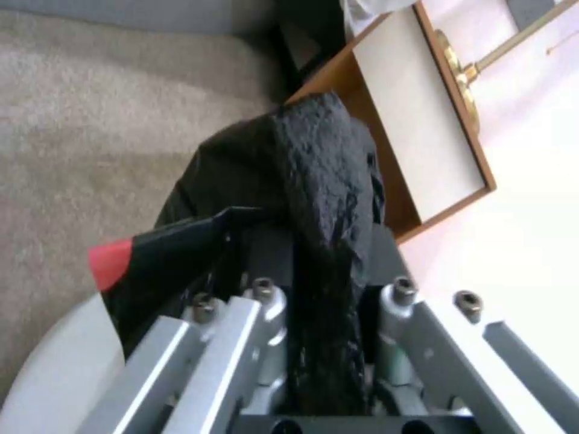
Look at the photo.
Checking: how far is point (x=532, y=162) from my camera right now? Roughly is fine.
0.88 metres

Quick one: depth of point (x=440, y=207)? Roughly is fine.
0.69 metres

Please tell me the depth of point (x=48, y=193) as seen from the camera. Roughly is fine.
0.31 metres

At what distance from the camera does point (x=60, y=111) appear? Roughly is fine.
0.35 metres

